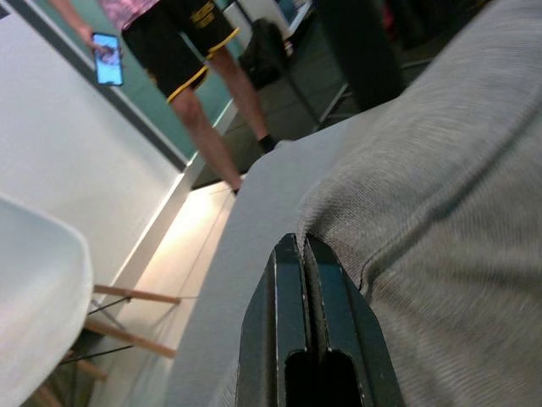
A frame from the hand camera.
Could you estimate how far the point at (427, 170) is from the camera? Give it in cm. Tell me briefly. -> It's roughly 11 centimetres from the lens.
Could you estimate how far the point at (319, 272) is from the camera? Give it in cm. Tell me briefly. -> It's roughly 8 centimetres from the lens.
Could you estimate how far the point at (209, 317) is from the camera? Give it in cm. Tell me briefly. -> It's roughly 51 centimetres from the lens.
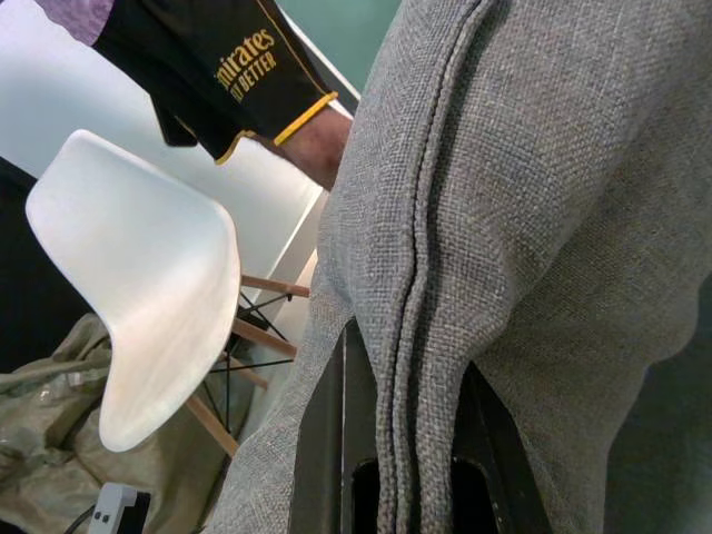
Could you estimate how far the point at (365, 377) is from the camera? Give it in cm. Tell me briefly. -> It's roughly 7 centimetres from the lens.
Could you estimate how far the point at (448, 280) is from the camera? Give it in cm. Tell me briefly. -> It's roughly 7 centimetres from the lens.
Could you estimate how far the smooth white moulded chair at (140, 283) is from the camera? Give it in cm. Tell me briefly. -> It's roughly 101 centimetres from the lens.
